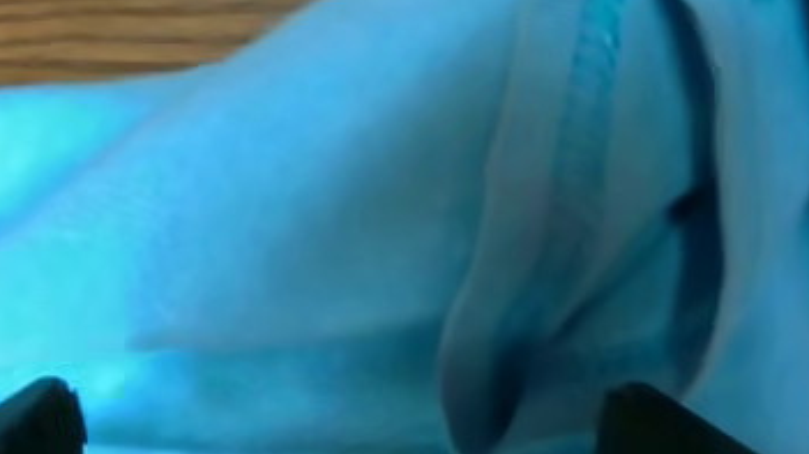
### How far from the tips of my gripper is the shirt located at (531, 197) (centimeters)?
4.5 cm

